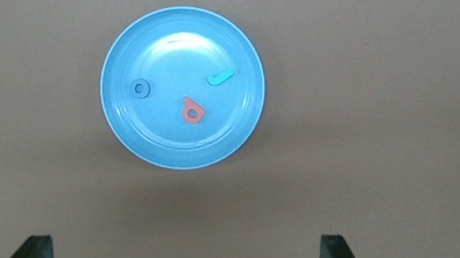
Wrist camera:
The blue plate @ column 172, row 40 - up or down from the gripper's centerline in the wrist image? Up
How far do I need to slide sideways to line up with the blue plate, in millimetres? Left by 44 mm
How far should I advance the hand so its fingertips are level with the blue plate, in millimetres? 396 mm
